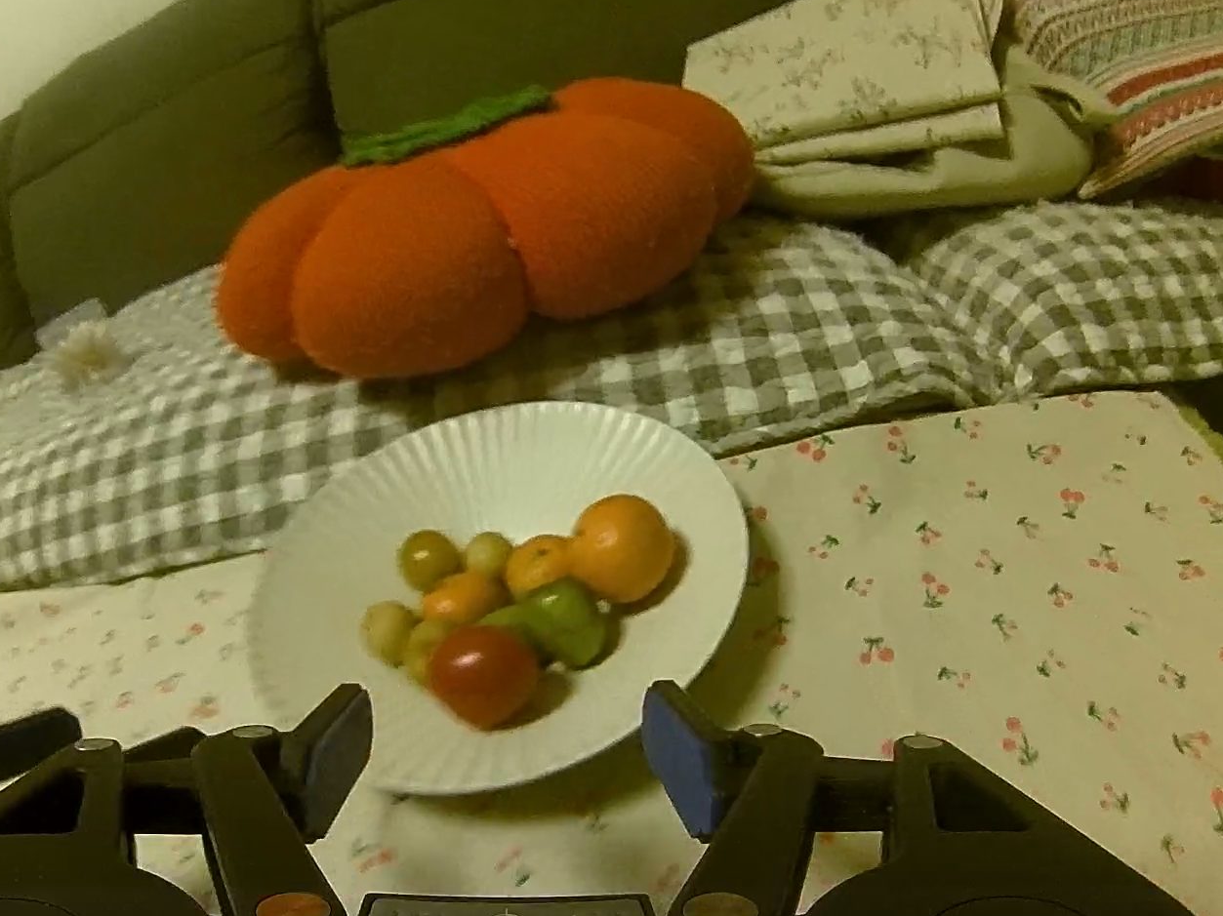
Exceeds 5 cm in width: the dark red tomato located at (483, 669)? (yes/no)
no
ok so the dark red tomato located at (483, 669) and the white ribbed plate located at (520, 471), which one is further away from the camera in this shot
white ribbed plate
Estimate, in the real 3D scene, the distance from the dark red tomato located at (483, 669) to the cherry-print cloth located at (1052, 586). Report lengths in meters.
0.226
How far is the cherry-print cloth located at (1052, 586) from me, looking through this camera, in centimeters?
23.0
